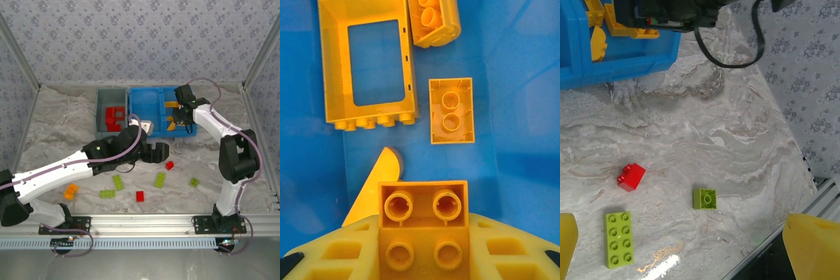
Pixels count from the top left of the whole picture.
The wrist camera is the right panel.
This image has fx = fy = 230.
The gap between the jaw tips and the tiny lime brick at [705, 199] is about 27.8 cm.
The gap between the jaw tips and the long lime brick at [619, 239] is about 22.3 cm.
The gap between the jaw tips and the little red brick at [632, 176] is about 21.9 cm.
